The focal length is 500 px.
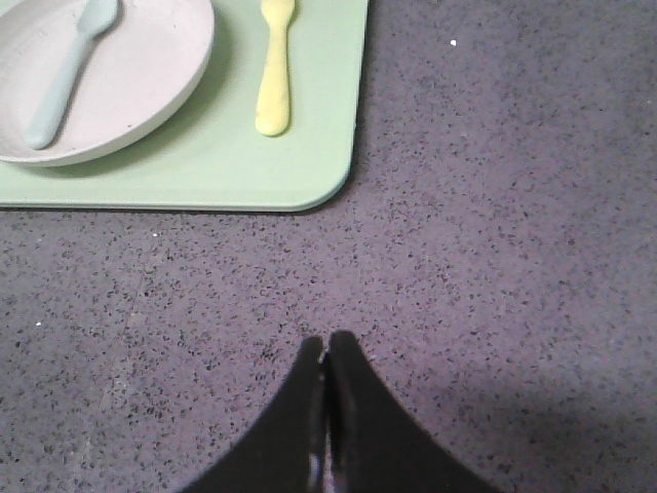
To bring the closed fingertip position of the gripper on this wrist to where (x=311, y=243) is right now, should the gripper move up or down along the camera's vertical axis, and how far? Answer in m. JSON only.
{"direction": "up", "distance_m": 0.027}

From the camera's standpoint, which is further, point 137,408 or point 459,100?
point 459,100

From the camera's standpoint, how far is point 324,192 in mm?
289

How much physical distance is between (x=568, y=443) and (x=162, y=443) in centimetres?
18.5

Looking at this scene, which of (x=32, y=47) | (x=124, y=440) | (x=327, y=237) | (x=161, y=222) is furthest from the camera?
(x=32, y=47)

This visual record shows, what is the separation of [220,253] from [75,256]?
3.59 inches

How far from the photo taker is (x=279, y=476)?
0.064 metres

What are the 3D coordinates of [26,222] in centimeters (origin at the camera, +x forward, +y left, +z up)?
(32.8, 19.2, 0.8)

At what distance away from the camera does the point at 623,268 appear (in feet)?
0.835

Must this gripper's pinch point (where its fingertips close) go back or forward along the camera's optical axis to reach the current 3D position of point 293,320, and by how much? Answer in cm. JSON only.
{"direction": "forward", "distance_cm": 15.1}

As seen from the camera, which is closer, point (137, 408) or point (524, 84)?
point (137, 408)

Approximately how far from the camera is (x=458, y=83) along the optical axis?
13.09 inches

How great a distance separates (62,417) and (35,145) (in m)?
0.186

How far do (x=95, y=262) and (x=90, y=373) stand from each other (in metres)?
0.068

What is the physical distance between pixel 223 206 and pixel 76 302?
0.100 m

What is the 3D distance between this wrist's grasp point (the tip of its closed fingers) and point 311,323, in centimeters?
14.9

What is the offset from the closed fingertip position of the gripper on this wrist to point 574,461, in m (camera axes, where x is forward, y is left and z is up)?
(0.100, -0.102, -0.064)

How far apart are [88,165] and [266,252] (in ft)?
0.478

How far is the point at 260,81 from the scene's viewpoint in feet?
1.179

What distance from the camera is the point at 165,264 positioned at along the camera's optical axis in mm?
296

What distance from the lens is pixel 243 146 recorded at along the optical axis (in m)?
0.331

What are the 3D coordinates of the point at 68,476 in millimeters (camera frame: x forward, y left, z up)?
(244, 123, -116)

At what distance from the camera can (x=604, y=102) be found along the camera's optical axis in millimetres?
307

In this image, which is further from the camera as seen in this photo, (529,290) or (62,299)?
(62,299)

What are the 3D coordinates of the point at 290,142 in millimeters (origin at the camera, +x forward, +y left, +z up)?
(326, 23, 60)

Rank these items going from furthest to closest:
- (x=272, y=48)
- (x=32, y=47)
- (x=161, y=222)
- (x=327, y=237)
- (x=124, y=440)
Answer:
(x=32, y=47) → (x=272, y=48) → (x=161, y=222) → (x=327, y=237) → (x=124, y=440)

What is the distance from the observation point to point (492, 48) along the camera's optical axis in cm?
34.4
